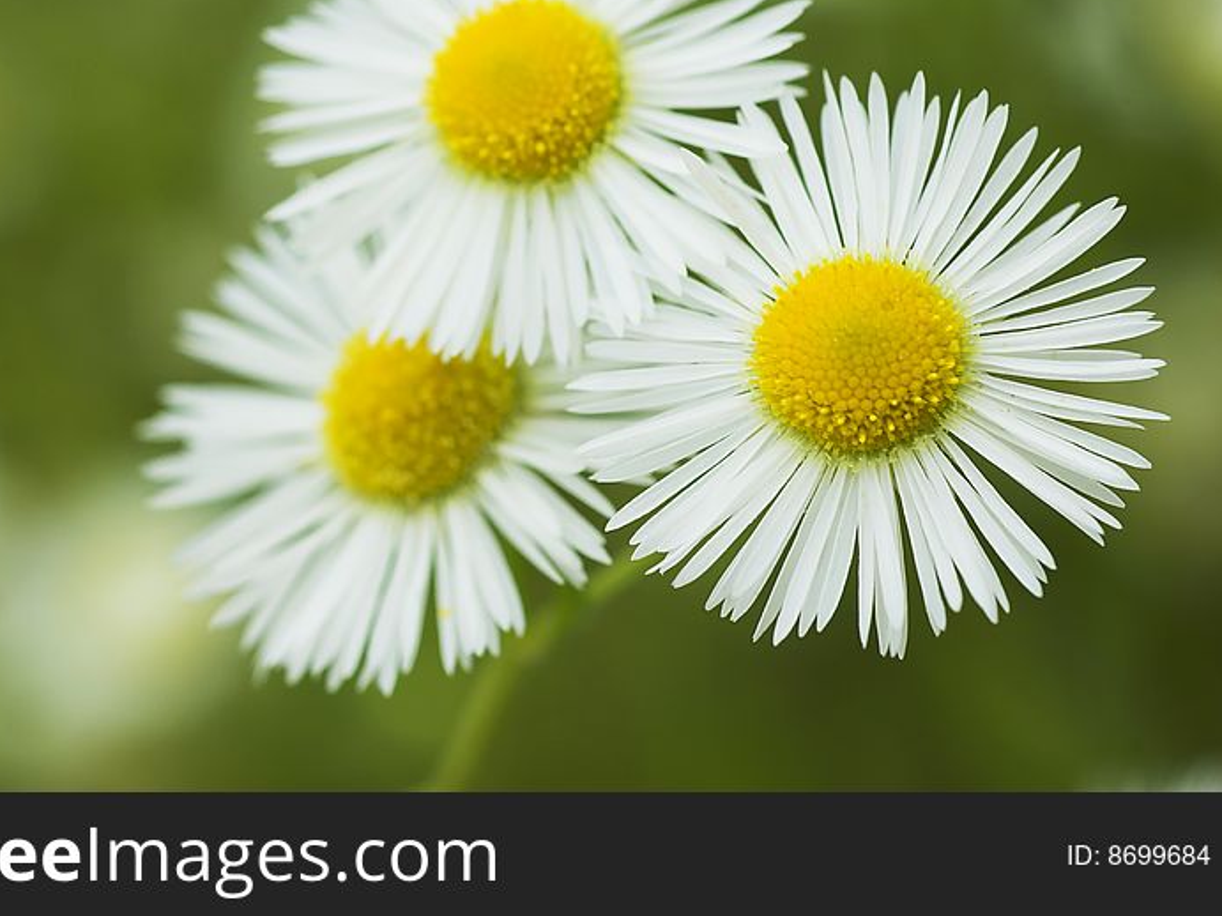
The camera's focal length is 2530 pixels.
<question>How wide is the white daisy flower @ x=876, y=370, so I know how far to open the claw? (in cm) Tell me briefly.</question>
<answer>About 2.0cm.</answer>
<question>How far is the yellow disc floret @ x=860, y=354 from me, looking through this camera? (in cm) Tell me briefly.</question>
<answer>8.6cm, roughly.</answer>
